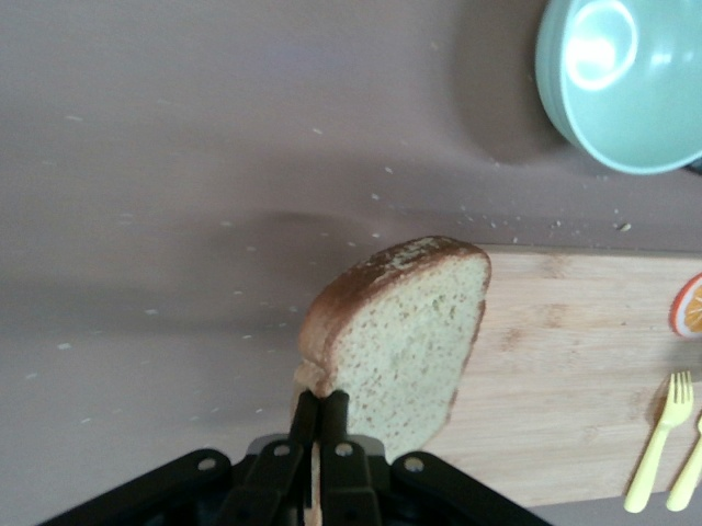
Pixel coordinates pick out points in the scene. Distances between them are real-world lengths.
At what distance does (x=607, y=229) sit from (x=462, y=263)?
168 millimetres

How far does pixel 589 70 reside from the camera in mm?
229

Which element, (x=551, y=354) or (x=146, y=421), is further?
(x=551, y=354)

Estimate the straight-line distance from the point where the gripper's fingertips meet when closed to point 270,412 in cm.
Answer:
14.5

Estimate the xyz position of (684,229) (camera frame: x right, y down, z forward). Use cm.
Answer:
(23.4, -2.5, 29.7)

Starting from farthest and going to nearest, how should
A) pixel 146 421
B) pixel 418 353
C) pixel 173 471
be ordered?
pixel 146 421 → pixel 418 353 → pixel 173 471

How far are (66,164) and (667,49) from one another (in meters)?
0.318

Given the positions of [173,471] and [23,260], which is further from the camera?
[23,260]

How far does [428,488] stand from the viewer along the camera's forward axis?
10.0cm

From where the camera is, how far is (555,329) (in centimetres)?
29.3

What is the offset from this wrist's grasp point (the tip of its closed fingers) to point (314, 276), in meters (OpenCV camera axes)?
(-0.013, -0.052, 0.096)

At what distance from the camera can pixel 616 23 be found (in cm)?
22.0

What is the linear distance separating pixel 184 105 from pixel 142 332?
0.135 m

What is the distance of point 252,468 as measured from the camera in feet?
0.359

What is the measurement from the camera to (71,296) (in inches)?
9.35

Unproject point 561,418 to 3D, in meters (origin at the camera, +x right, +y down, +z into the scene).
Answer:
(0.163, 0.120, 0.330)

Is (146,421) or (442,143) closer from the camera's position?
(442,143)

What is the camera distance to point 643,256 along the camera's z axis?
0.286 m

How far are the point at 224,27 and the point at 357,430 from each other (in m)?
0.192

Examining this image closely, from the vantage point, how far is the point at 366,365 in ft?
0.519

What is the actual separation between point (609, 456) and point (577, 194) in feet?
0.794

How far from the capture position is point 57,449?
275mm

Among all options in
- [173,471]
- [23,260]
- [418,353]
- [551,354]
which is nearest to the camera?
[173,471]

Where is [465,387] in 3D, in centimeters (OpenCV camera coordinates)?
(7.9, 8.6, 29.8)

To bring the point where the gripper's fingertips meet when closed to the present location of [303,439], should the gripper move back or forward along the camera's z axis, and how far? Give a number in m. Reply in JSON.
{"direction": "back", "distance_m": 0.037}

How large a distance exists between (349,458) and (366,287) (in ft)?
0.191

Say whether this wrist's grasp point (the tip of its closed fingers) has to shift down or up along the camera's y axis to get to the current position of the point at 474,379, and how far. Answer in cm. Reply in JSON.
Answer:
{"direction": "down", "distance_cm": 2.1}
